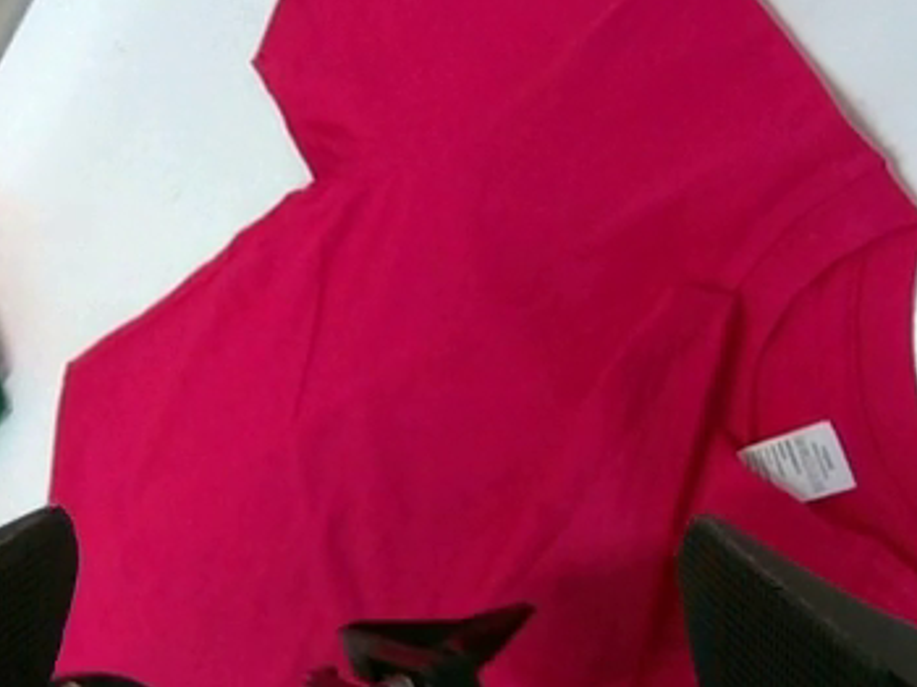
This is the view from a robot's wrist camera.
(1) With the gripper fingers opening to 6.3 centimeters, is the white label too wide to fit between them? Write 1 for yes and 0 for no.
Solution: 0
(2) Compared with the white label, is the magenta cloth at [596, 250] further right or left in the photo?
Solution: Left.
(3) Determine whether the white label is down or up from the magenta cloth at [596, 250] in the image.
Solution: Down.
